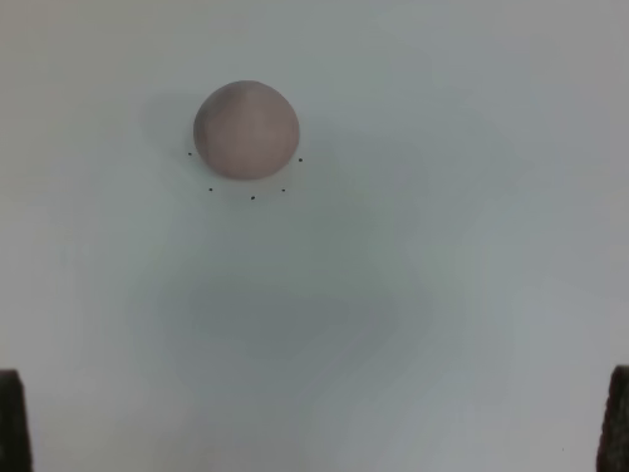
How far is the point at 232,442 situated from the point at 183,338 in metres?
0.070

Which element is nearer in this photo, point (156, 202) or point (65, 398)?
point (65, 398)

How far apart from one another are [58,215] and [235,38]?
0.229m

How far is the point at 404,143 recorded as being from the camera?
54.5 cm

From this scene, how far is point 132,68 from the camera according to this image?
0.601 metres

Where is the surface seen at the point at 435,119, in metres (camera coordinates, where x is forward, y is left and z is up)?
(0.563, -0.088, 0.085)

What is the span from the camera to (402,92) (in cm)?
58.5

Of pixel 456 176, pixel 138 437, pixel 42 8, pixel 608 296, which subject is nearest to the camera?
pixel 138 437

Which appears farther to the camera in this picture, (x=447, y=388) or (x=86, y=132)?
(x=86, y=132)

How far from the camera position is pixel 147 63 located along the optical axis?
60.6cm

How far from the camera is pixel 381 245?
480mm

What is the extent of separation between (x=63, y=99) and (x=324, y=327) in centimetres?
28.3

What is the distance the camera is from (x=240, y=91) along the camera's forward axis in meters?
0.486

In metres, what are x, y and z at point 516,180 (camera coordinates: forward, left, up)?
(0.522, -0.136, 0.038)

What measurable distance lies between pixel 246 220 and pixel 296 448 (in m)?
0.161

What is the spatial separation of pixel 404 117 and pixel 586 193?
0.138 meters

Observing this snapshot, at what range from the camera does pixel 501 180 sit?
52.1 centimetres

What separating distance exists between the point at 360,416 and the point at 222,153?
192 millimetres

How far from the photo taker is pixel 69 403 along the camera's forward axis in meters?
0.401

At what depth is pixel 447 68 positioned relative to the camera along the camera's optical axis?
60.6 centimetres

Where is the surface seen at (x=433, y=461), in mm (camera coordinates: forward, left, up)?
(385, -59, -112)

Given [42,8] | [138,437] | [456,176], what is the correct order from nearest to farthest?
[138,437] < [456,176] < [42,8]

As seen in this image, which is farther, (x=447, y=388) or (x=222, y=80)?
(x=222, y=80)
